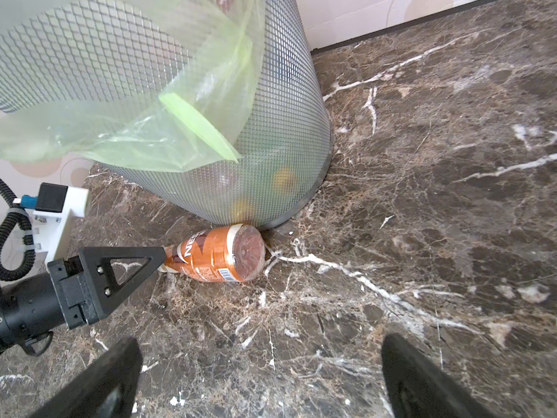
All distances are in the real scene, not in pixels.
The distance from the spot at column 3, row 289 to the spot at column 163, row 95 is 10 inches.
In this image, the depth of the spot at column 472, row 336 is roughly 8 inches.
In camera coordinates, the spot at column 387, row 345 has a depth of 4 inches.
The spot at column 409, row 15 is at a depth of 15 inches.
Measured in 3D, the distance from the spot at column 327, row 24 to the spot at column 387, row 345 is 18 inches.
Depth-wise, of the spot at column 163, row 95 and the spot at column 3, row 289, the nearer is the spot at column 163, row 95.
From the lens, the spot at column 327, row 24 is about 16 inches away.
